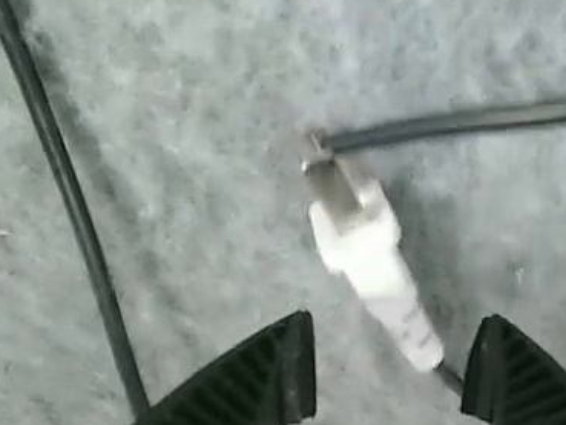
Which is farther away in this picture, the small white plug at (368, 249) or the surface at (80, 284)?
surface at (80, 284)
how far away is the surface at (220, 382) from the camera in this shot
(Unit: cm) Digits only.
10.7
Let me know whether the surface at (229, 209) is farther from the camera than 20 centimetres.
No.
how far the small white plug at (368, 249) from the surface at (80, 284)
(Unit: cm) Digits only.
7.6
